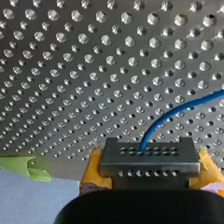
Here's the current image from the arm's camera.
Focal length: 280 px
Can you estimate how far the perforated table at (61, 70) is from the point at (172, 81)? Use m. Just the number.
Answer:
0.107
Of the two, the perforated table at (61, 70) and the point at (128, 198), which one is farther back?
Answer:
perforated table at (61, 70)
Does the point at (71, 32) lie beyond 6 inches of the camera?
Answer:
yep
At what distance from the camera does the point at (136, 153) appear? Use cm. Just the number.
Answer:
12.1
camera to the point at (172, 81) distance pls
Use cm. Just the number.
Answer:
24.6
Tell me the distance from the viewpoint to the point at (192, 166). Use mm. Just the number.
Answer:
114
